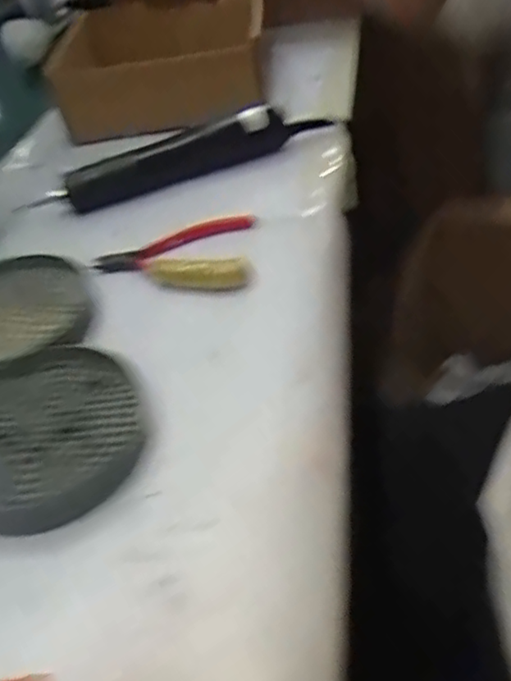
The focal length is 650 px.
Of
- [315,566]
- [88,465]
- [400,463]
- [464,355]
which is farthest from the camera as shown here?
[464,355]

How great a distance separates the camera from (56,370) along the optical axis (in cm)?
38.2

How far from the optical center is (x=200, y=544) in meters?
0.294

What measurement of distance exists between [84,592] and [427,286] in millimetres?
907

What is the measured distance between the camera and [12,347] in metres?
0.393

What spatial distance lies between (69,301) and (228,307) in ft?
0.354

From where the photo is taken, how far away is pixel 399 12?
39.5cm

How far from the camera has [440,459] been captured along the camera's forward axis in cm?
51.4

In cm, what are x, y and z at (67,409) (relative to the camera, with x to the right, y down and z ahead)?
(-10.3, 3.8, 35.6)

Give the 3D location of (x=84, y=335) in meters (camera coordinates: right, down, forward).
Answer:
(-0.105, -0.003, 0.402)

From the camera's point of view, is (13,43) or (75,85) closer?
(75,85)

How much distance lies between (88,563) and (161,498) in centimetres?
4.4

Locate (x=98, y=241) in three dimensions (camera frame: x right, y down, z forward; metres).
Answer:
(-0.133, -0.083, 0.551)

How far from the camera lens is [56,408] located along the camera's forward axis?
14.12 inches

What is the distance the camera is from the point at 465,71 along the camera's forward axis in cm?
86.0

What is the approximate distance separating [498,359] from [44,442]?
44.73 inches

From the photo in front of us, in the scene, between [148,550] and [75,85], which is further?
[75,85]

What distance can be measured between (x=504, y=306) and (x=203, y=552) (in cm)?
113.2

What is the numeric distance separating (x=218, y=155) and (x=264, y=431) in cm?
30.8

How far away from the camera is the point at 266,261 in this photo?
1.480 ft

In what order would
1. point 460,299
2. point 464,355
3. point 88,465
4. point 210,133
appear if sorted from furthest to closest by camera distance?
point 464,355
point 460,299
point 210,133
point 88,465

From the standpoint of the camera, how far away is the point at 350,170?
553 millimetres

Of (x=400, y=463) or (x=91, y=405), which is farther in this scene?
(x=400, y=463)
